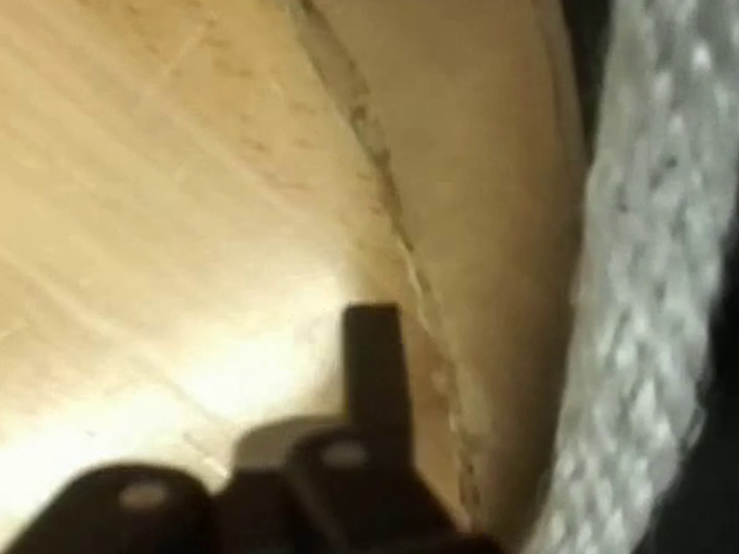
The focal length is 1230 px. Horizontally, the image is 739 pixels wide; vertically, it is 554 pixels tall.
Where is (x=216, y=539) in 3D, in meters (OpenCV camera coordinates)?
(-0.015, 0.025, 0.118)

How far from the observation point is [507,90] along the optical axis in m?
0.164

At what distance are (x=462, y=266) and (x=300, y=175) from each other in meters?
0.055

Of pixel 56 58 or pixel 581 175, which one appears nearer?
pixel 581 175

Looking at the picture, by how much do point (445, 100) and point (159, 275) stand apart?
8.3 centimetres

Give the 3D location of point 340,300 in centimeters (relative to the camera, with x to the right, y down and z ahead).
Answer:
(-0.5, 0.5, 23.5)

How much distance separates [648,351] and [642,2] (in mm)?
42

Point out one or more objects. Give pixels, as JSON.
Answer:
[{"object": "rope", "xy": [665, 179]}]

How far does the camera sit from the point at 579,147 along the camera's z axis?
0.552 ft

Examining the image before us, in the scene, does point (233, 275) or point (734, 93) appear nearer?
point (734, 93)

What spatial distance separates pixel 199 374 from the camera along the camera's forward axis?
0.237 m

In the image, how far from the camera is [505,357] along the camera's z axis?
0.600ft

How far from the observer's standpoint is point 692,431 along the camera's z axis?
0.170m

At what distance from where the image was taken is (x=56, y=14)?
0.665ft

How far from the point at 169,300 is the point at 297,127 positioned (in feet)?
0.134

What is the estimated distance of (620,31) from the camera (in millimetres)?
145

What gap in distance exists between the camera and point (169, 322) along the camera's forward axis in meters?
0.231

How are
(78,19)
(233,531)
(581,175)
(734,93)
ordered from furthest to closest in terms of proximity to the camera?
(78,19) → (581,175) → (734,93) → (233,531)
